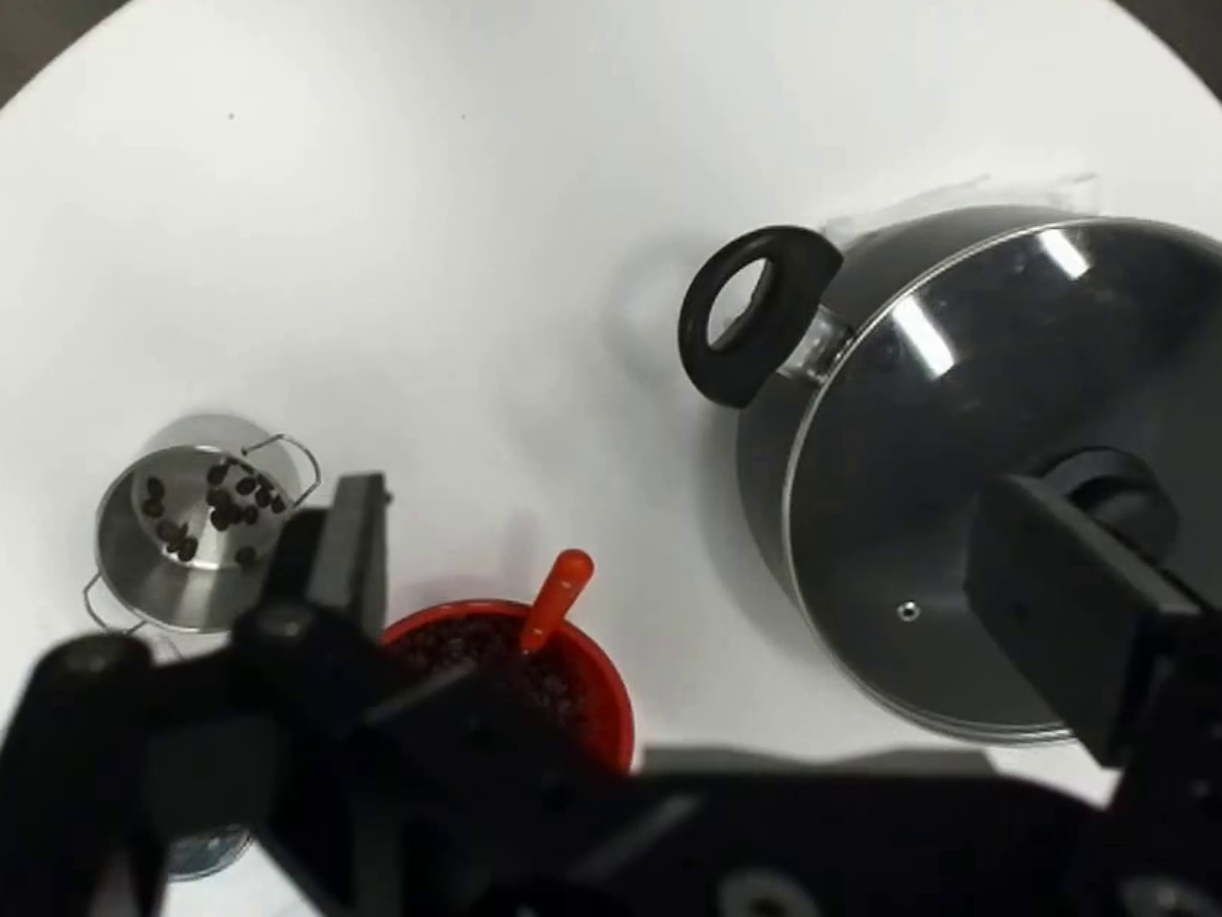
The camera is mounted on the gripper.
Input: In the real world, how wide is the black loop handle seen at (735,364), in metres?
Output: My estimate is 0.052m.
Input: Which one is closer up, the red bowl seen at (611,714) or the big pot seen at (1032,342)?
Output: Closer: the big pot
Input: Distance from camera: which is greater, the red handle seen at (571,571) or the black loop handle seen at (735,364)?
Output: The red handle is more distant.
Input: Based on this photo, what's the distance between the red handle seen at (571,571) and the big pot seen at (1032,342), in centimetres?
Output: approx 23.5cm
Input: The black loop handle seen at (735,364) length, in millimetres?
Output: It comes to about 78mm.
